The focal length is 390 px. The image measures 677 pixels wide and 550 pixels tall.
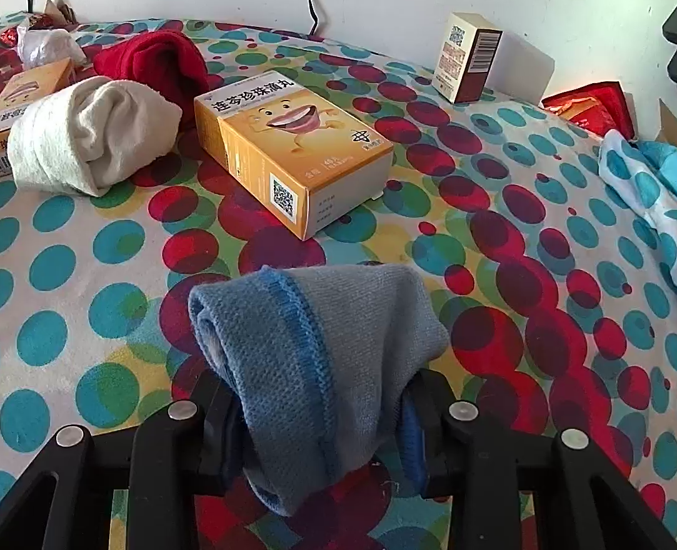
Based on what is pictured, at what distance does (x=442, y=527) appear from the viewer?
102 mm

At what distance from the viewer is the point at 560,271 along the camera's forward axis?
169 millimetres

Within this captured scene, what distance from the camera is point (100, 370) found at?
0.12 metres

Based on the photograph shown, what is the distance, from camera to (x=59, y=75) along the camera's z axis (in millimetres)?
169

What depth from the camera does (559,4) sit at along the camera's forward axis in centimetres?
20.3

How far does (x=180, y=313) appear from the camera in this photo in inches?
5.24

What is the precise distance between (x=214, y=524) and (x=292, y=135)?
0.15 metres

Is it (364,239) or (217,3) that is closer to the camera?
(364,239)

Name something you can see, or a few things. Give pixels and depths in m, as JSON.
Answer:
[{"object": "small upright box", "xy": [469, 57], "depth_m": 0.213}, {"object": "dotted cloth", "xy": [12, 292], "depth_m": 0.123}, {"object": "red sock", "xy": [156, 67], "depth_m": 0.154}, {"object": "orange medicine box", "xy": [294, 154], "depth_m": 0.145}, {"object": "rolled cream sock", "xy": [94, 142], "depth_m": 0.132}, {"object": "folded blue sock", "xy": [319, 342], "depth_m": 0.083}]

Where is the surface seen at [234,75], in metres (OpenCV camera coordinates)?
(-0.071, -0.135, 0.232)

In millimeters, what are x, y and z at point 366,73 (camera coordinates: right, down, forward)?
(21, -146, 254)

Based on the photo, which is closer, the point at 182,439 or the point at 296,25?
the point at 182,439

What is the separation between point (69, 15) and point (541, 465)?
20.88 inches

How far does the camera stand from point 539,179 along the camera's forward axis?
209 millimetres

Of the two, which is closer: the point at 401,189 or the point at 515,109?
the point at 401,189

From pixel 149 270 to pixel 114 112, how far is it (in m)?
0.07

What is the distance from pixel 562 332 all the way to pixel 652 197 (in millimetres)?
127

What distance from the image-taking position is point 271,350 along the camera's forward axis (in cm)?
8.1
